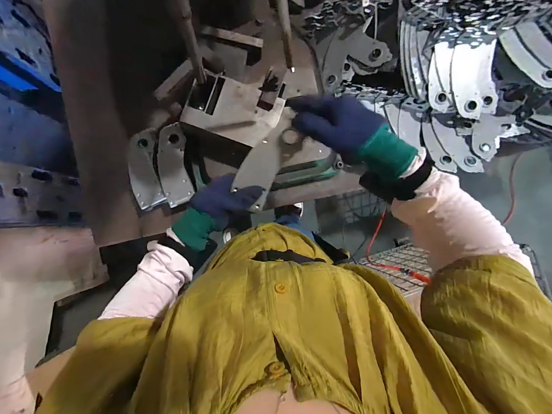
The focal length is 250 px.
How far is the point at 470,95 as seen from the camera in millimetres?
583

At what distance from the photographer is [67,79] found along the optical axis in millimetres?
590

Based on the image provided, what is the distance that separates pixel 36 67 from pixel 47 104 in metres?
0.184

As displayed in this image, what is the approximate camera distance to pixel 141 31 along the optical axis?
61.8cm

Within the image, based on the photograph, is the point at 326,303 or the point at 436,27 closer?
the point at 326,303

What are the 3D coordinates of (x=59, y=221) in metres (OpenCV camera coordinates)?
(-0.613, 0.041, 0.705)

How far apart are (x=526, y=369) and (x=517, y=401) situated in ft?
0.139

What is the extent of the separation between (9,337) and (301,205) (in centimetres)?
115.0

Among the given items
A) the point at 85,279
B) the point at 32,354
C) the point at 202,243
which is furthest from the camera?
the point at 85,279

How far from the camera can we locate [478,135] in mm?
599

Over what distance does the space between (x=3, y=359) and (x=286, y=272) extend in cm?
86.0

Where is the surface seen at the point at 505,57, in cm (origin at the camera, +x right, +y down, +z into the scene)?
(53.3, -34.8, 57.9)

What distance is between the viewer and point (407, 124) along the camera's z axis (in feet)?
2.080

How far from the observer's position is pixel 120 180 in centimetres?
58.6

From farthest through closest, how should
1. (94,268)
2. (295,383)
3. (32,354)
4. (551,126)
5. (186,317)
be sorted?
(94,268) → (32,354) → (551,126) → (186,317) → (295,383)

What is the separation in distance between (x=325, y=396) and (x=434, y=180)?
0.901ft

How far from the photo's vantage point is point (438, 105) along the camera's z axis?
59.4 cm

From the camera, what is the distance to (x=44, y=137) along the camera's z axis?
2.699 ft

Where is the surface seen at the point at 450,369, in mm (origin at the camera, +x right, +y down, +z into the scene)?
(138, 129, 197)

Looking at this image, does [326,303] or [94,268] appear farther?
[94,268]

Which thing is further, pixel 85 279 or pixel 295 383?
pixel 85 279

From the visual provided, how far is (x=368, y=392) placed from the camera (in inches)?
7.33

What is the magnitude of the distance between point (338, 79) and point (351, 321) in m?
0.601
